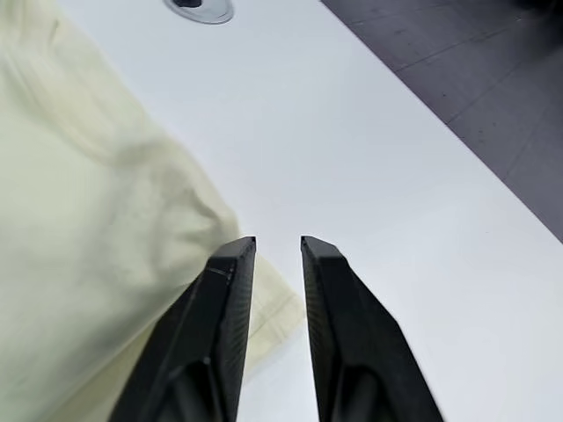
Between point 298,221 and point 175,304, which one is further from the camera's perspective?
point 298,221

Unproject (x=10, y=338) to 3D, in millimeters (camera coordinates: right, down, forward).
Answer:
(-105, 44, 101)

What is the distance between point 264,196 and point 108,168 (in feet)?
0.281

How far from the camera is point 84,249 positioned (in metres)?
0.123

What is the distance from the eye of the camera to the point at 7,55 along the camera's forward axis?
0.149 metres

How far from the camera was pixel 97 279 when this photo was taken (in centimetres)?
12.0

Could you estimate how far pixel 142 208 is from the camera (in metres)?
0.136

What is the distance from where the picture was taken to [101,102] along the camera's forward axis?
157mm

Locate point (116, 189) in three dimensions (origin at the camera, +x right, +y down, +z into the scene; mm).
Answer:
(-85, -19, 139)

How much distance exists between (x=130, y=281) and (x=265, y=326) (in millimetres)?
66

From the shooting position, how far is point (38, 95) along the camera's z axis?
146mm

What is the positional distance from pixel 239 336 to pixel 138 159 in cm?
12.2

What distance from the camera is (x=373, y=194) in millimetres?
200

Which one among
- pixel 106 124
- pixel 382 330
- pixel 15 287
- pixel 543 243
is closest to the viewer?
pixel 382 330

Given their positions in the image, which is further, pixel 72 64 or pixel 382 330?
pixel 72 64

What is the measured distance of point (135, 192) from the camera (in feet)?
0.459

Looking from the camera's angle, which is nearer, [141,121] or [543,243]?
[141,121]

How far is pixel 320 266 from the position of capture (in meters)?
0.072

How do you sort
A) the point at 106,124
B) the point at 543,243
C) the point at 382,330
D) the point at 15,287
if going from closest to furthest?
the point at 382,330, the point at 15,287, the point at 106,124, the point at 543,243

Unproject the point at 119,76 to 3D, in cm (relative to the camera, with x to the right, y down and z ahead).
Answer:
(-10.4, -9.6, 17.1)

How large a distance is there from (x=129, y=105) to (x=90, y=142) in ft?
0.118

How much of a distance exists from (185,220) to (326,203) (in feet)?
0.309

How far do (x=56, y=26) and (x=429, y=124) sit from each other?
12.22 inches
